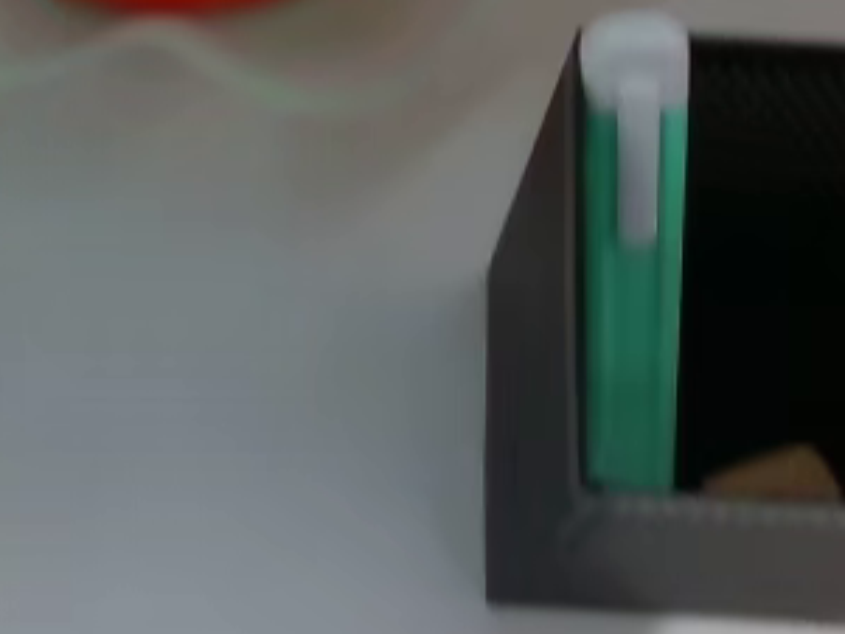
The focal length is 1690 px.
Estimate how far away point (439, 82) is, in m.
0.371
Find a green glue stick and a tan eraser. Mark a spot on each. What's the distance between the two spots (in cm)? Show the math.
Green glue stick: at (630, 284), depth ≈ 26.0 cm
Tan eraser: at (767, 469), depth ≈ 32.1 cm
Difference across the image ≈ 5.7 cm
Depth difference = 32.1 - 26.0 = 6.1 cm
Straight-line distance = √(difference across the image² + depth difference²) = √(5.7² + 6.1²) = 8.3 cm
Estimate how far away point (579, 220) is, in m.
0.256
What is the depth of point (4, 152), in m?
0.363
